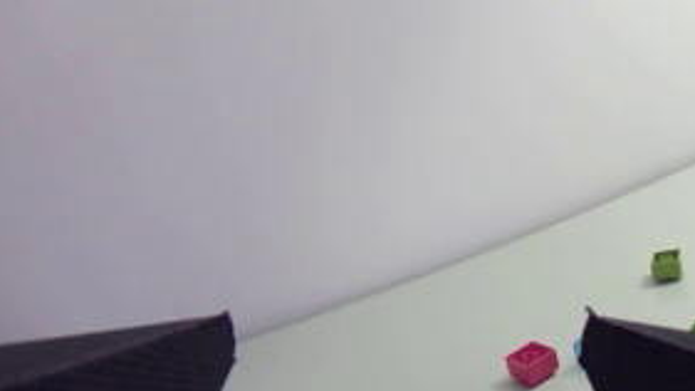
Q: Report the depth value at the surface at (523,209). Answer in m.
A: Roughly 0.833 metres from the viewpoint.
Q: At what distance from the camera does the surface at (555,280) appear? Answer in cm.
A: 61.3 centimetres or so.
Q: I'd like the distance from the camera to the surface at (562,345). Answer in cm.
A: Roughly 46.9 centimetres.
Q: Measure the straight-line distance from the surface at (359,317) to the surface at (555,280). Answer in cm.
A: The distance is about 25.6 centimetres.
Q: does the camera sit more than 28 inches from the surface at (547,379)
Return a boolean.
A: false
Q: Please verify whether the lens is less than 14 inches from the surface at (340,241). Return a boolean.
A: false
